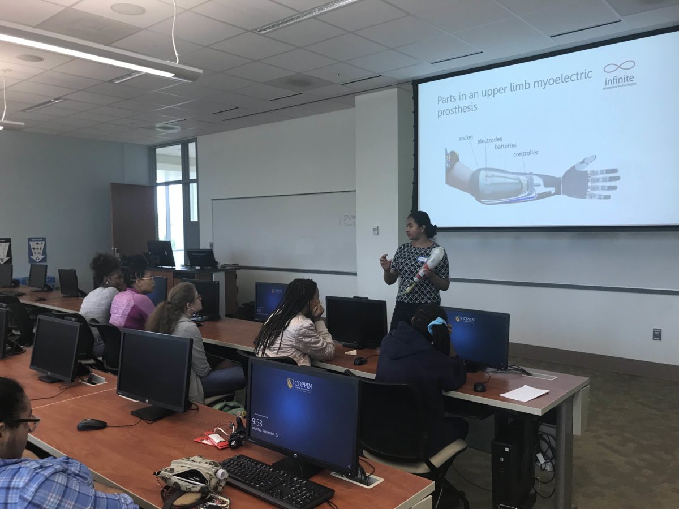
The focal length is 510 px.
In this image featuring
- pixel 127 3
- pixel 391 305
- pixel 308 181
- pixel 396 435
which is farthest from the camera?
pixel 308 181

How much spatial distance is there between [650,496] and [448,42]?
390 centimetres

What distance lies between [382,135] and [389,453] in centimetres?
461

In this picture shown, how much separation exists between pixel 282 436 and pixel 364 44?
155 inches

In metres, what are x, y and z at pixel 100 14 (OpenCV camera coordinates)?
(-1.88, -1.89, 4.05)

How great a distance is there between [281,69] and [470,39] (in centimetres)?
199

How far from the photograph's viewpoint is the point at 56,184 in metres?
9.47

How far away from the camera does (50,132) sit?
9086 mm

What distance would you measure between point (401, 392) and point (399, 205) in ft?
13.6

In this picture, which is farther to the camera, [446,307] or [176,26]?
[176,26]

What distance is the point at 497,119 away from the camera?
5402 millimetres

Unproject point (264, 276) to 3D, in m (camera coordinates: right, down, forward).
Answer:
(-1.26, 0.37, 8.64)

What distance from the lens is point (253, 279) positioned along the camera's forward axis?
8836mm

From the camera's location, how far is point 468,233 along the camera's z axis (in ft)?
20.1

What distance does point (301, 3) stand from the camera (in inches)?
153

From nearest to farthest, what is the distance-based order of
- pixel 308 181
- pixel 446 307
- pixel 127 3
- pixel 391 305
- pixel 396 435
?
1. pixel 396 435
2. pixel 446 307
3. pixel 127 3
4. pixel 391 305
5. pixel 308 181

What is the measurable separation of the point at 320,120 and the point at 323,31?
3231 mm

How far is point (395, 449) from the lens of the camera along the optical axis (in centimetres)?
238

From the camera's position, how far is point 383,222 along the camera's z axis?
6.38 metres

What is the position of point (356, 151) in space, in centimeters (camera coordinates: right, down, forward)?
(22, -136, 677)

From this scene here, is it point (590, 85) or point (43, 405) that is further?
point (590, 85)

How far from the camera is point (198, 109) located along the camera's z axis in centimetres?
727
